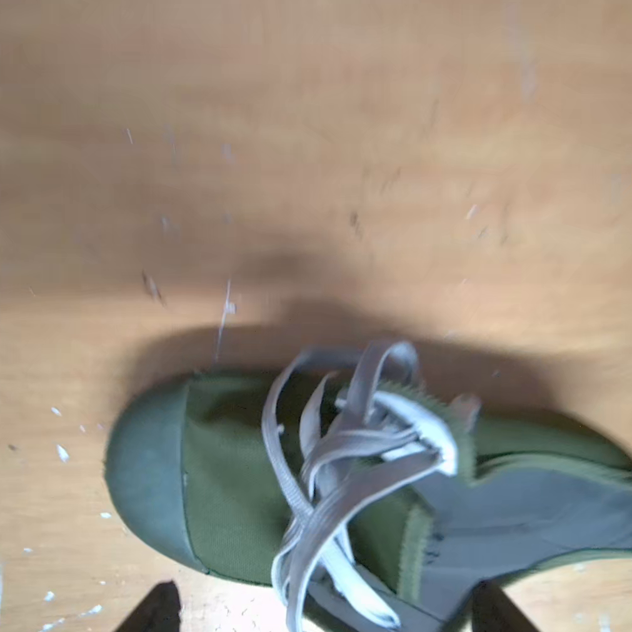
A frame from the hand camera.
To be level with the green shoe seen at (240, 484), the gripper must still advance 8.1 cm.
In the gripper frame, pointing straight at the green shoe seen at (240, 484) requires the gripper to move down.
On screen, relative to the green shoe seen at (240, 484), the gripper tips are lower.
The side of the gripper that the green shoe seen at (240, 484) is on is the left.
